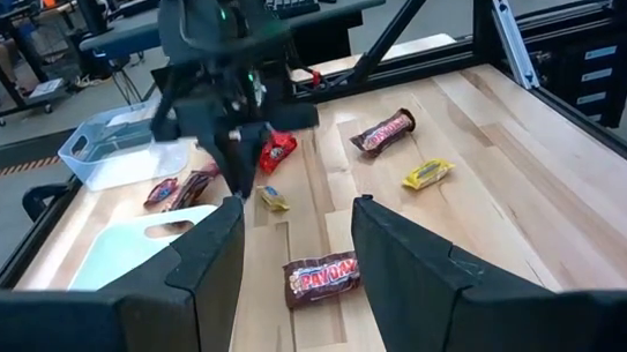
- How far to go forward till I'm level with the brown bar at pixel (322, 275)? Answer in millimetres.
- 181 millimetres
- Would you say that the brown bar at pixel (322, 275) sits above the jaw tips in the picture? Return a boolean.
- false
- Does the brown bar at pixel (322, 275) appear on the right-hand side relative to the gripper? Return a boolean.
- true
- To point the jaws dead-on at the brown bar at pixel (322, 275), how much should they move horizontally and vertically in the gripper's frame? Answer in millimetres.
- 41 millimetres right / 168 millimetres down
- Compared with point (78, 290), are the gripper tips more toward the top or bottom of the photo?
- top
